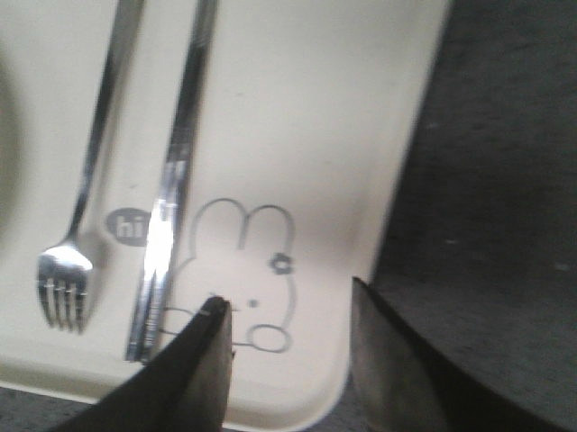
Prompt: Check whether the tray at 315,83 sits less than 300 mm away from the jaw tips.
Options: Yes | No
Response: Yes

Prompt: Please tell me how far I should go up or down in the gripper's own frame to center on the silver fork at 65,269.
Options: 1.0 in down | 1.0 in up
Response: 1.0 in down

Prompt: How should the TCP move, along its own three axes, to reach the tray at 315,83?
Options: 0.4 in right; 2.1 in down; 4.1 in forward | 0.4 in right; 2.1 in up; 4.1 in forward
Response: 0.4 in right; 2.1 in up; 4.1 in forward

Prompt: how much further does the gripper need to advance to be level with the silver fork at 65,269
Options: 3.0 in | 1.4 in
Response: 3.0 in

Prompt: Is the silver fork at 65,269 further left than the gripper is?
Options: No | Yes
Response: Yes

